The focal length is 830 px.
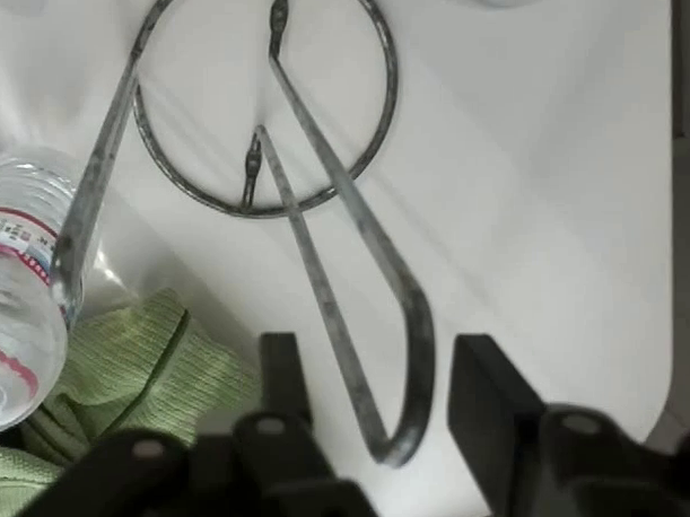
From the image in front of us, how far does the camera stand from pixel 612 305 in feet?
1.528

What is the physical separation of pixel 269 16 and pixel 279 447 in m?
0.287

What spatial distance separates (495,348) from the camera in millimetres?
163

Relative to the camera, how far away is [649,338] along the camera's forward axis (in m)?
0.479

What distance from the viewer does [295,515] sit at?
0.314ft

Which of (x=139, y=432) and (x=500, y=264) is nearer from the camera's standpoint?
(x=139, y=432)

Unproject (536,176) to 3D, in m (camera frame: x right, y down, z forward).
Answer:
(0.092, -0.040, 0.427)

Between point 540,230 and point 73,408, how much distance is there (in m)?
0.257

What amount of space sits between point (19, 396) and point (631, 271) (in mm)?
327

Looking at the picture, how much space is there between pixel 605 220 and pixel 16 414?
0.309 m

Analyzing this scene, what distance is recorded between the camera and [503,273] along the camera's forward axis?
17.59 inches

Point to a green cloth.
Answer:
(169, 360)

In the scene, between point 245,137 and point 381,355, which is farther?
point 381,355

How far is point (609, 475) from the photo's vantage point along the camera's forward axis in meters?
0.115

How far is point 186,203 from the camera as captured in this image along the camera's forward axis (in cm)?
39.9

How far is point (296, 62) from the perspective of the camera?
0.382 metres

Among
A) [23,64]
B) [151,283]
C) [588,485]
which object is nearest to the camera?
[588,485]

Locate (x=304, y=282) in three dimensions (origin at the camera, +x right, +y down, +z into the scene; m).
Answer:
(-0.021, 0.013, 0.427)
